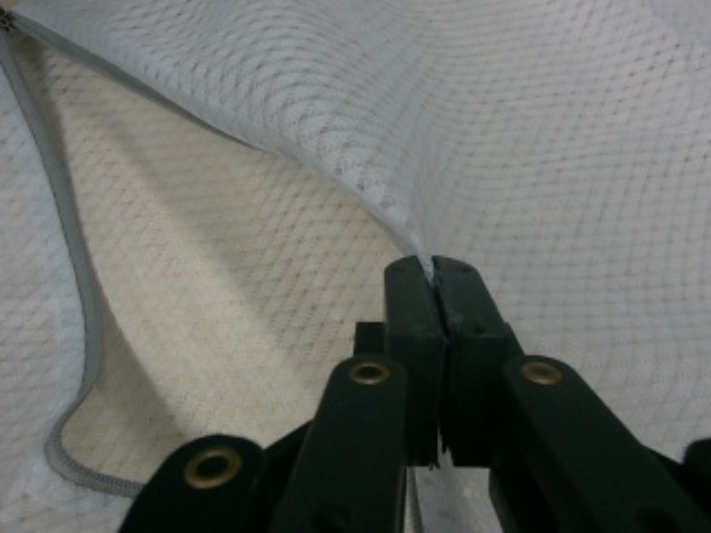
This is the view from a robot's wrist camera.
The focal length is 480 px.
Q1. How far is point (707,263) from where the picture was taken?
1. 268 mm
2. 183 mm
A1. 2.

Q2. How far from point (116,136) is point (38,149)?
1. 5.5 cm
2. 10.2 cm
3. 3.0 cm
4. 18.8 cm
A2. 3.

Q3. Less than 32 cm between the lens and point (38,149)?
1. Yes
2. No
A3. 1.

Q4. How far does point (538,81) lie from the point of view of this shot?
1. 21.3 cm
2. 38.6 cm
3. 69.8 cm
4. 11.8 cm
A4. 1.

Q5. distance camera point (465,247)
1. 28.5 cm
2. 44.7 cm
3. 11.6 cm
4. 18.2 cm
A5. 4.

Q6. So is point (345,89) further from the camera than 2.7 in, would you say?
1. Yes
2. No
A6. 1.

